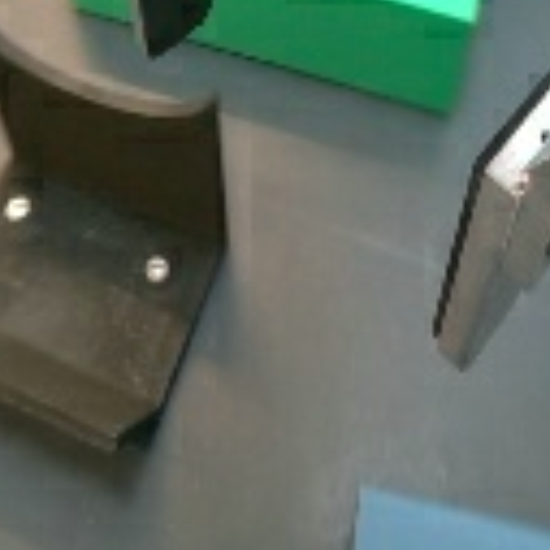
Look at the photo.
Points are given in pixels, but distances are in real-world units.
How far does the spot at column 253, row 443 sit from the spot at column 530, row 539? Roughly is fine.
11 centimeters

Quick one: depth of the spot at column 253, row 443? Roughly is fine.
29 centimeters

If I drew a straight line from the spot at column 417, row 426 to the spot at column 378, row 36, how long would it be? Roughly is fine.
15 centimeters

